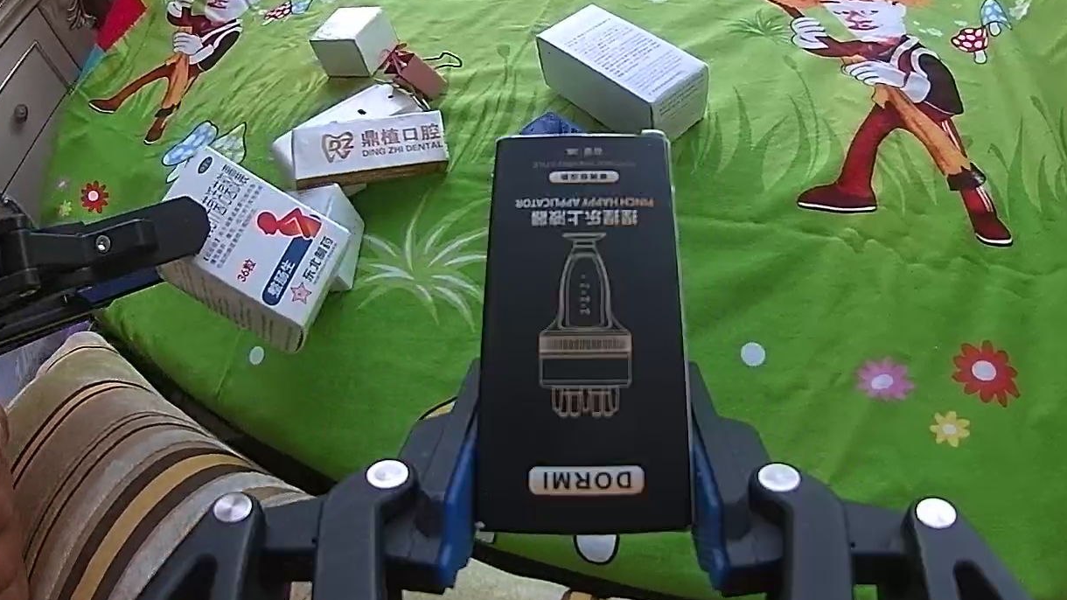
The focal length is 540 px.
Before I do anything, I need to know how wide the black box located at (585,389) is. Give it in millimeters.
About 37 mm
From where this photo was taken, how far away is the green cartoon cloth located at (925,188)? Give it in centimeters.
About 23.4 cm
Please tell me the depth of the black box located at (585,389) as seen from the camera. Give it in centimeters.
About 9.4 cm
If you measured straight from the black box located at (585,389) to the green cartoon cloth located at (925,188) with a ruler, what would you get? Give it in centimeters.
About 22.8 cm
